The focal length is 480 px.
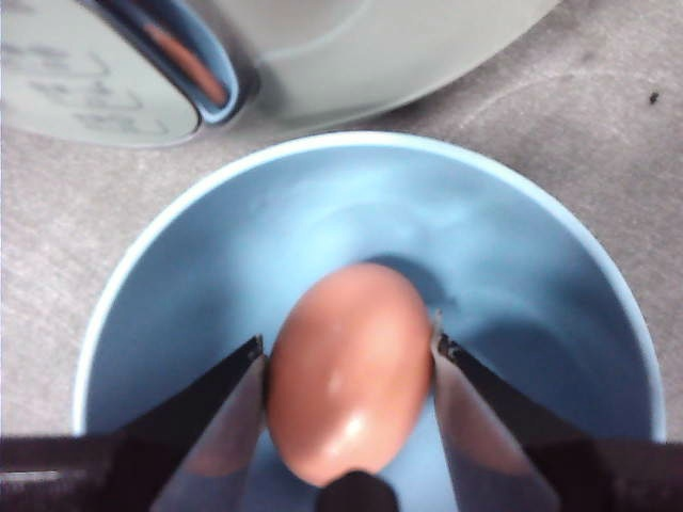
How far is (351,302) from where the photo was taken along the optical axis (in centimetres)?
11.9

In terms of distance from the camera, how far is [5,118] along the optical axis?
98 mm

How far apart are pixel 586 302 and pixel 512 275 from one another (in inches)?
0.80

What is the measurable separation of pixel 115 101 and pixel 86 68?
11 mm

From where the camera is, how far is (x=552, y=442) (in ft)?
0.264

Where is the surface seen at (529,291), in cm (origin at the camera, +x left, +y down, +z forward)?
(-4.5, 0.9, 12.2)

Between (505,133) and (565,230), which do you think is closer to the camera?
(565,230)

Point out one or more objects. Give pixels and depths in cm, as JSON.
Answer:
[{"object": "blue plate", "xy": [321, 204], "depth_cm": 12.3}, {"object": "brown egg", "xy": [347, 396], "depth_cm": 10.9}]

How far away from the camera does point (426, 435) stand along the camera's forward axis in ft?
0.471

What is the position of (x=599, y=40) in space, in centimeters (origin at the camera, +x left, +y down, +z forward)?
(-8.0, -6.9, 15.5)

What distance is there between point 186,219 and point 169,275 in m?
0.017

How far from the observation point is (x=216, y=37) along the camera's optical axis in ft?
0.235

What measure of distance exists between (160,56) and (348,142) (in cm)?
4.1

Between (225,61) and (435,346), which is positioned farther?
(435,346)

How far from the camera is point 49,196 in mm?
163

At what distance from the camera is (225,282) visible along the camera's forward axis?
130mm

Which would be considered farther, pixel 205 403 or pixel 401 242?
pixel 401 242

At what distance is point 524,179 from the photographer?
100 mm
